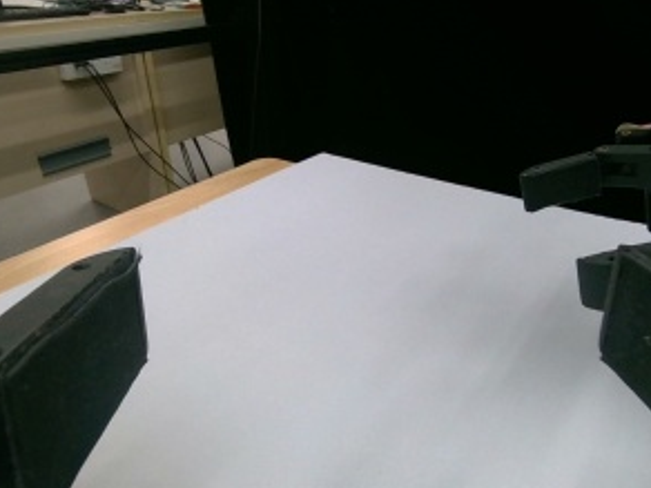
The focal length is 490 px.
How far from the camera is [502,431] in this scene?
0.239 m

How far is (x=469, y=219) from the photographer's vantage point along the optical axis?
1.433 feet

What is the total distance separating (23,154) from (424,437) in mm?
1399

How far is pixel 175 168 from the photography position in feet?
5.535

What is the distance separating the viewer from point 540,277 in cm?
35.4

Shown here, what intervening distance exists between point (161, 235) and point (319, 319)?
0.623 feet

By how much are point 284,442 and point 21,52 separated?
1027 mm

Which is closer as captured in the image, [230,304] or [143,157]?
[230,304]

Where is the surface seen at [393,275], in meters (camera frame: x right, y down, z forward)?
(0.051, 0.023, 0.364)

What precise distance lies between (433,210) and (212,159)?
1.658 metres

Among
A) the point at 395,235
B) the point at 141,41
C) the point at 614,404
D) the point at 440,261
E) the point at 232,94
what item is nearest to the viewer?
the point at 614,404

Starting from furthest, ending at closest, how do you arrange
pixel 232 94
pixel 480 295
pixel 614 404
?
1. pixel 232 94
2. pixel 480 295
3. pixel 614 404

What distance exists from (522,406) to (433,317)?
8.3 cm

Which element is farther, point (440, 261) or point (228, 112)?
point (228, 112)

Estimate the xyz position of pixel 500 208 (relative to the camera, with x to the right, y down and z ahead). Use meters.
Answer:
(0.164, -0.034, 0.455)

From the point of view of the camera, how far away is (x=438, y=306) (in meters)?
0.328

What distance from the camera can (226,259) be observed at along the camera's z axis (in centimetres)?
39.2

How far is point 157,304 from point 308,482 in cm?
17.7

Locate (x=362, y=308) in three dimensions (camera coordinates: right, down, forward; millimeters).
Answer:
(25, 44, 329)

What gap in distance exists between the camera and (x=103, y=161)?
4.820ft

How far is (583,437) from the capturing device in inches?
9.23

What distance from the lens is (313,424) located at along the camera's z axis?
0.246 meters

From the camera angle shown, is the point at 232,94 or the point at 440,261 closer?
the point at 440,261
